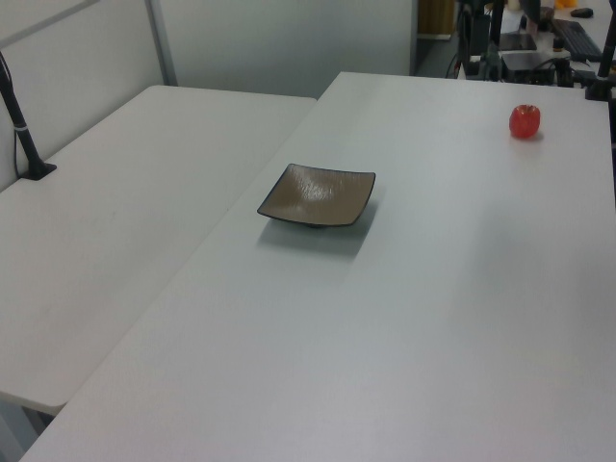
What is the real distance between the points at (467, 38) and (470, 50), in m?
0.029
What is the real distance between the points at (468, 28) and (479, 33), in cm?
4.1
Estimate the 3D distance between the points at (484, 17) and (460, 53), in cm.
14.3
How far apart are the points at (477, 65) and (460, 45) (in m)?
0.101
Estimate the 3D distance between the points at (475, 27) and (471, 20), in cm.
3.3
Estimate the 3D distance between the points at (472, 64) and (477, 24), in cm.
7.2
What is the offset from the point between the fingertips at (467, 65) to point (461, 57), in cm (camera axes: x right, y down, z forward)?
-0.1, -2.6, 3.5
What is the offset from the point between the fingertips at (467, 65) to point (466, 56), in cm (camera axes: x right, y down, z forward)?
0.7, -2.7, 3.4
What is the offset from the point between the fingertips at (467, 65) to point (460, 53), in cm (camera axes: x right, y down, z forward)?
-0.4, -3.2, 3.1
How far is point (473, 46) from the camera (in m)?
0.971
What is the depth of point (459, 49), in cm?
109.0
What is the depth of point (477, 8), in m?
0.971
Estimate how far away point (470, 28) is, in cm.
99.7
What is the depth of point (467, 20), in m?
0.998
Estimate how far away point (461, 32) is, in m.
1.066
